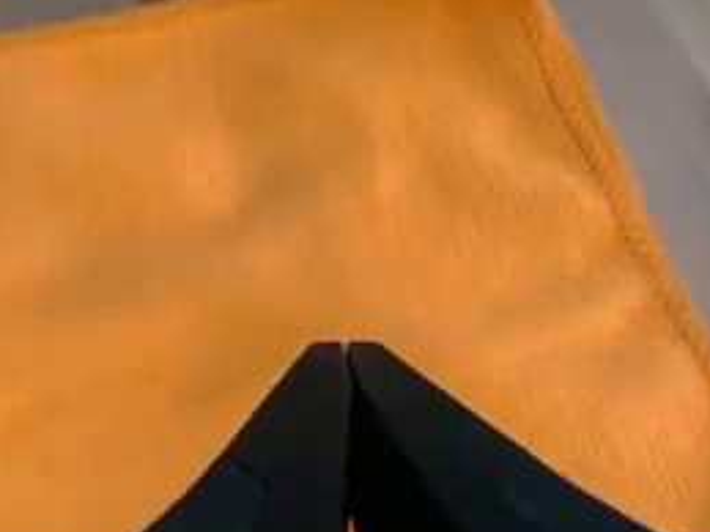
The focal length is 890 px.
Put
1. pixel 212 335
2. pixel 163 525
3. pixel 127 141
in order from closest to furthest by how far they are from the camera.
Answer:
pixel 163 525 < pixel 212 335 < pixel 127 141

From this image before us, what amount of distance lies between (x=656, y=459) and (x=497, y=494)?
117mm

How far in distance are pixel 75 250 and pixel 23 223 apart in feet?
0.046

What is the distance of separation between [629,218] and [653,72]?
4.6 centimetres

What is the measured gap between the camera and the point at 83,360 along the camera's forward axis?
6.76 inches

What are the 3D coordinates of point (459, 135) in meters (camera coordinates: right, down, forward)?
(0.023, -0.030, 0.208)

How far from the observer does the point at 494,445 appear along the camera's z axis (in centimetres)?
7.9

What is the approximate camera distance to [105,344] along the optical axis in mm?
174

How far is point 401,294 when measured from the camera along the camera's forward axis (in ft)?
0.609

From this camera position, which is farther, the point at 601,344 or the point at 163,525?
the point at 601,344

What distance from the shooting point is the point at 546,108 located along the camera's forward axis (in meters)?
0.213

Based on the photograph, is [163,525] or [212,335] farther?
[212,335]

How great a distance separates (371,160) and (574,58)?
60 mm

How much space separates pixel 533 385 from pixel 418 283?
3.0cm

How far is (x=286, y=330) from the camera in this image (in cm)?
17.9

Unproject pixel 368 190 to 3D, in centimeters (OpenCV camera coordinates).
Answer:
(0.2, -1.7, 19.8)

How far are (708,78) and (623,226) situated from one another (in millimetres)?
54

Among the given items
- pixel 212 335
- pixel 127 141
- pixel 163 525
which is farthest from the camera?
pixel 127 141

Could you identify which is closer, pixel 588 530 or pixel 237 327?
pixel 588 530

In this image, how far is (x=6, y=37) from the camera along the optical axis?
0.208 metres

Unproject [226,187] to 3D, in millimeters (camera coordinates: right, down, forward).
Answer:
(-29, -17, 194)

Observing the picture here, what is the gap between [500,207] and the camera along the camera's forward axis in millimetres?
199

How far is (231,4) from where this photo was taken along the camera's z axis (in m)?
0.221
